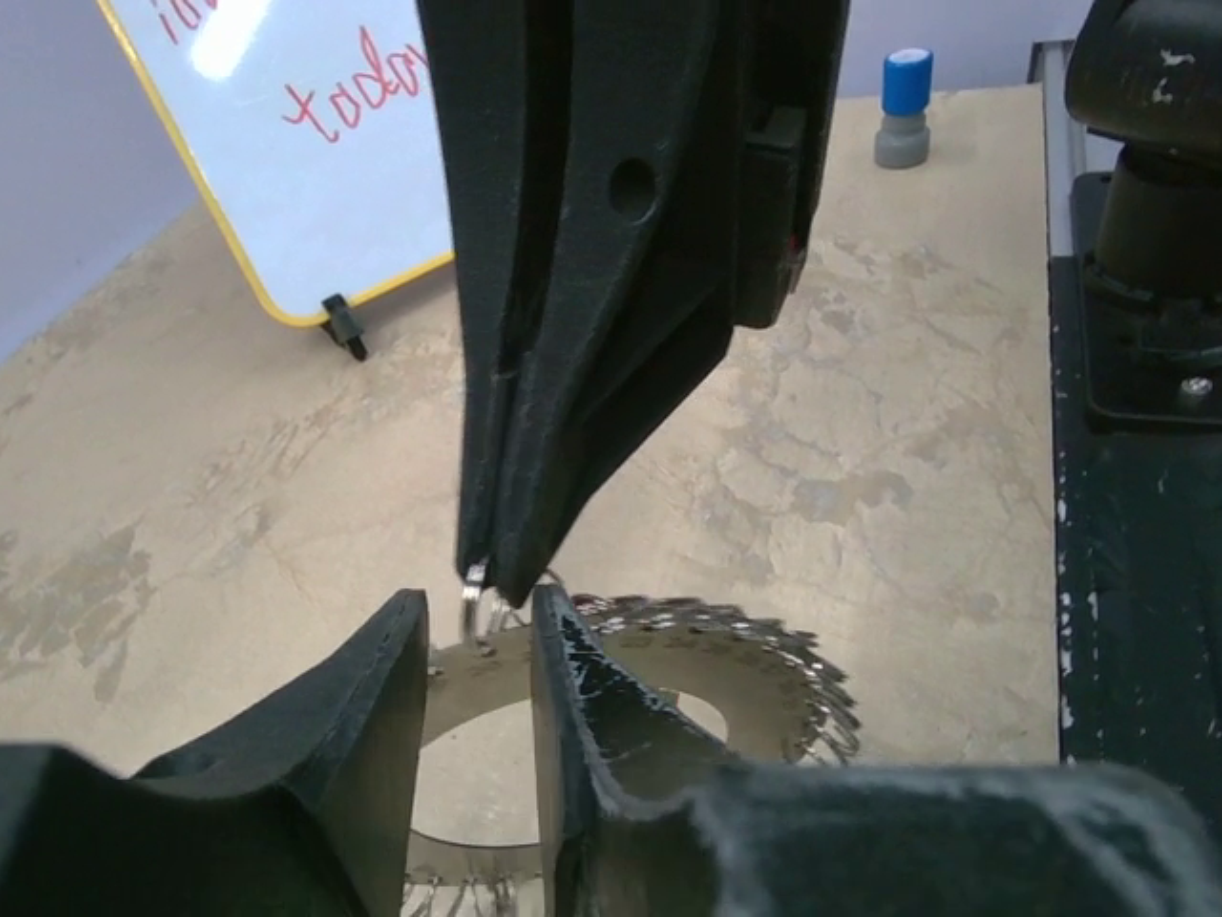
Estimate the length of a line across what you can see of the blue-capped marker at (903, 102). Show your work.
Real size: about 6.8 cm
Edges: (900, 168), (906, 49)
Size in pixels = sqrt((906 - 900)^2 + (168 - 49)^2) = 119 px
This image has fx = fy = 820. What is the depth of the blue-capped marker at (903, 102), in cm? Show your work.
Distance = focal length * real size / size in pixels = 820 * 6.8 / 119 = 46.9 cm
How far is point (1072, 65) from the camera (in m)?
0.321
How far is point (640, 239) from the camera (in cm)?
13.0
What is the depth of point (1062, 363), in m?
0.363
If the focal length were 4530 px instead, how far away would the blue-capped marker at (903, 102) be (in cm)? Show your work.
Distance = focal length * real size / size in pixels = 4530 * 6.8 / 119 = 258.9 cm
